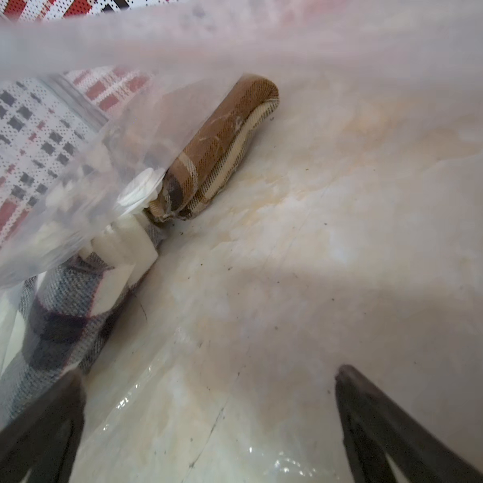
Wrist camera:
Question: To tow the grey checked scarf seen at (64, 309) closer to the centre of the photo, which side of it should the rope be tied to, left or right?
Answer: Right

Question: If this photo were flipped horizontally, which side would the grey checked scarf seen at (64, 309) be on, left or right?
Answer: Right

